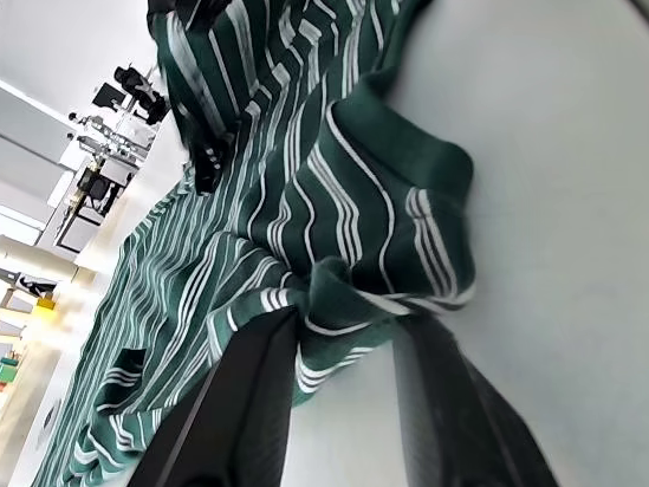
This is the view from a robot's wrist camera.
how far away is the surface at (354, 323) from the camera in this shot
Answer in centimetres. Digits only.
8.6
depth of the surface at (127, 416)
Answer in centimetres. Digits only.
19.3
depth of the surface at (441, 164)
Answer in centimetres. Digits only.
11.7
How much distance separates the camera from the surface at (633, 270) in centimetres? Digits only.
8.0
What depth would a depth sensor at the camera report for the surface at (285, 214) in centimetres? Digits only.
16.8
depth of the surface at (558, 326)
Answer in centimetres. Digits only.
8.4
